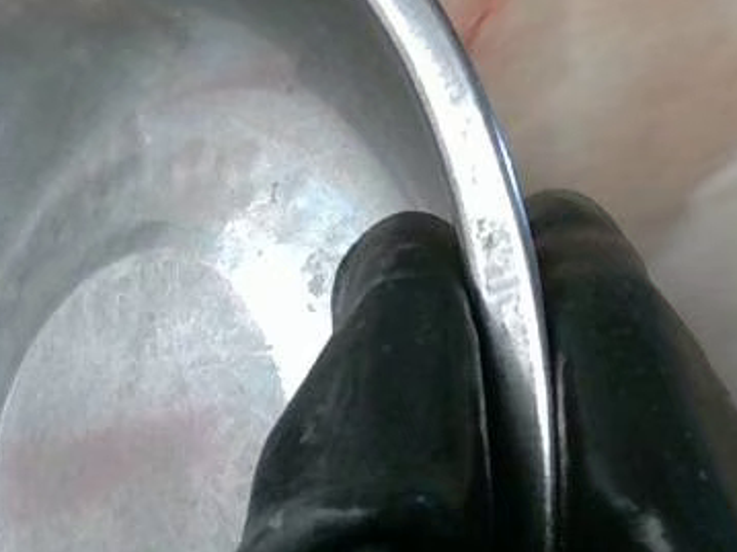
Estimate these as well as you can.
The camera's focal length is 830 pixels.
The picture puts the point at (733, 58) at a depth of 0.13 meters.
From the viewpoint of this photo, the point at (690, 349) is 0.06 meters away.
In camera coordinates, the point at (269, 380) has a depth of 0.12 meters.
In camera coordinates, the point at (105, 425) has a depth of 0.15 meters.
